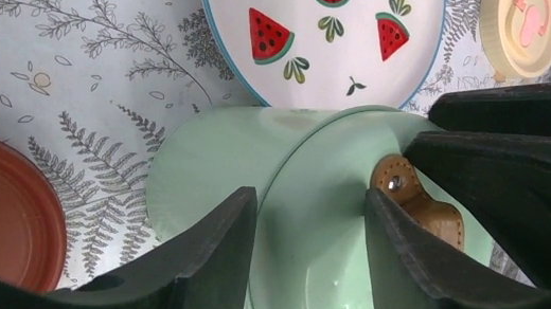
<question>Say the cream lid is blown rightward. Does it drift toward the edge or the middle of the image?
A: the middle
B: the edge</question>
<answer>B</answer>
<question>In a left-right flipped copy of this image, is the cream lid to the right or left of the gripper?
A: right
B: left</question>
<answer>B</answer>
